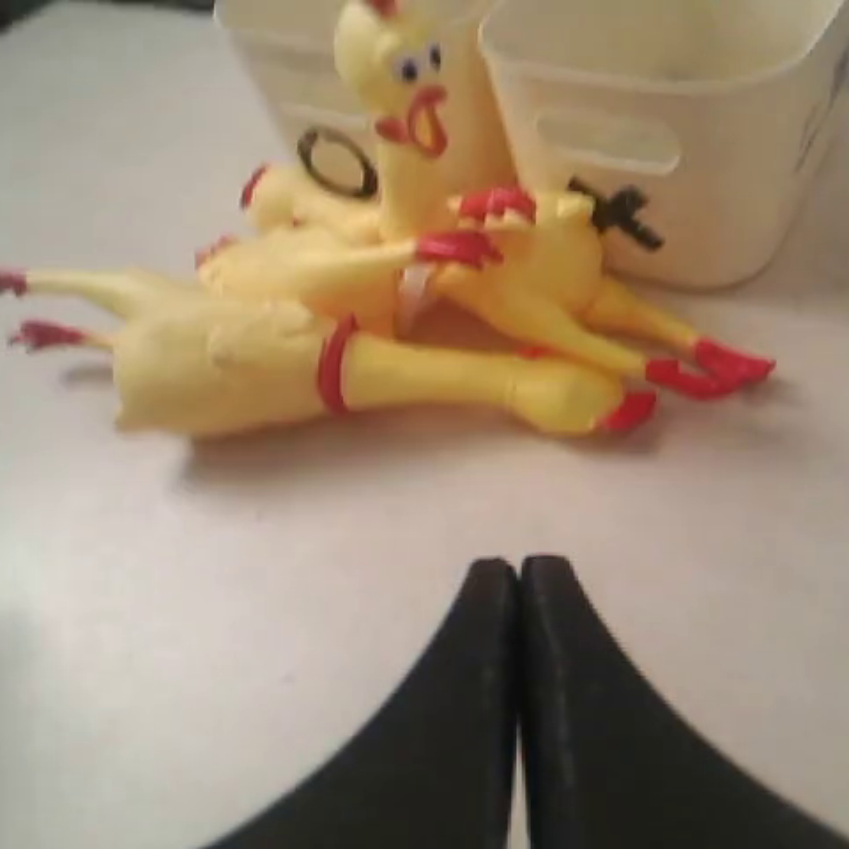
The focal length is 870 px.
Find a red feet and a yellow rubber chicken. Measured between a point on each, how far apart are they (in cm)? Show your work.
Red feet: pixel (496, 202), depth ≈ 42.2 cm
Yellow rubber chicken: pixel (206, 363), depth ≈ 42.2 cm
Difference across the image ≈ 16.0 cm
Depth difference = 42.2 - 42.2 = 0.0 cm
Straight-line distance = sqrt(difference across the image^2 + depth difference^2) = sqrt(16.0^2 + 0.0^2) = 16.0 cm
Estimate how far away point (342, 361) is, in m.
0.43
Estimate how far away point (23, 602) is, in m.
0.43
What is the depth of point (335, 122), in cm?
52.6
